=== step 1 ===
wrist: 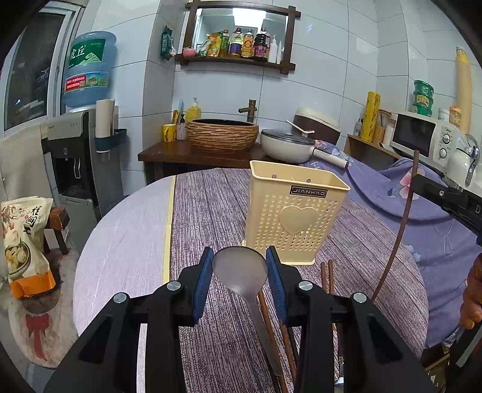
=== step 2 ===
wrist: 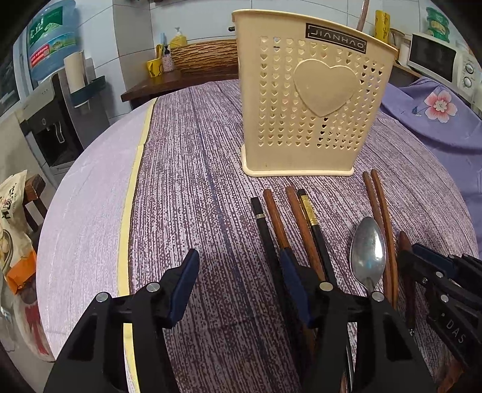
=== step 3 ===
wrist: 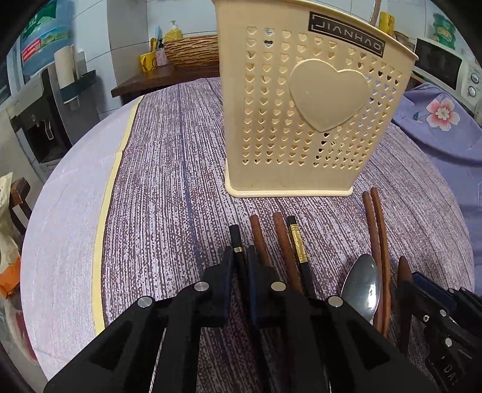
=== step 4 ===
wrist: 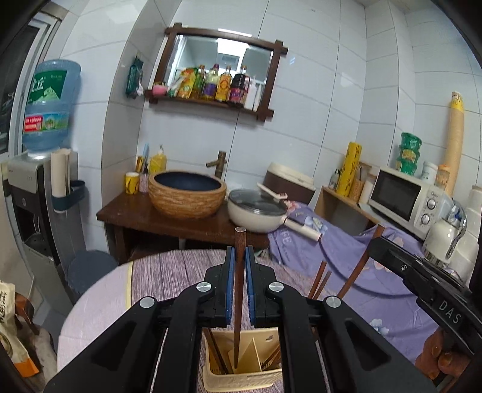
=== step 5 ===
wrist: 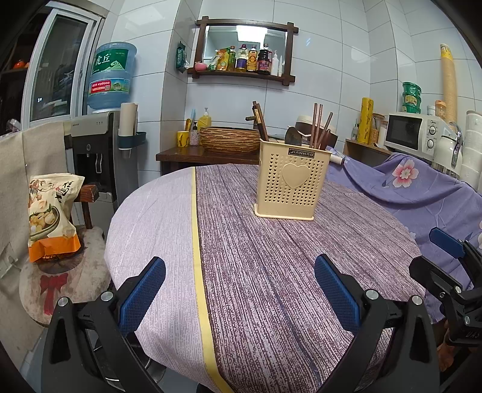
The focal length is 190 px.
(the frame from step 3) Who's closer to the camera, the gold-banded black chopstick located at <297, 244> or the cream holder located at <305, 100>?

The cream holder

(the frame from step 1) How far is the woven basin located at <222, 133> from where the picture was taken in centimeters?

~78.4 cm

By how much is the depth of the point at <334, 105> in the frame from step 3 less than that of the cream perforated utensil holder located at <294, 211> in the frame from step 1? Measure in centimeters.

14.9 cm

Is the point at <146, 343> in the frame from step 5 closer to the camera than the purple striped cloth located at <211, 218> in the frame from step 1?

Yes

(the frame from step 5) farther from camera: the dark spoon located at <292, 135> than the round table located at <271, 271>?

Yes

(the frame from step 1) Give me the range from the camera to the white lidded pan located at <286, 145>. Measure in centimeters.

~79.1 cm

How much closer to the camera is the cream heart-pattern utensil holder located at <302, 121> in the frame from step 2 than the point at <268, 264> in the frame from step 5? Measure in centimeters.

11.6 cm

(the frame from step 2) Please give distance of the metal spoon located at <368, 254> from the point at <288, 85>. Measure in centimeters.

~13.9 cm

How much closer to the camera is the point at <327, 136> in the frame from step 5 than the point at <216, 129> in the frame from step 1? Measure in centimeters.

42.8 cm

